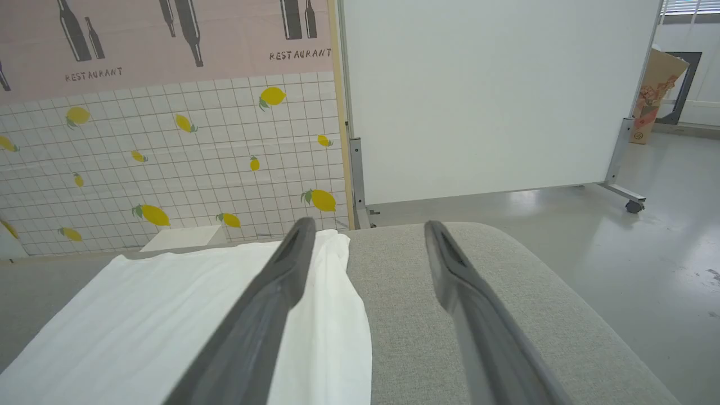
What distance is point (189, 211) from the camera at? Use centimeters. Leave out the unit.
97.6
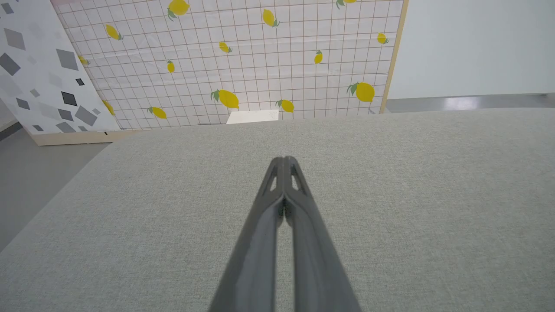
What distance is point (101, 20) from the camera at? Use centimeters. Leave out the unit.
75.6
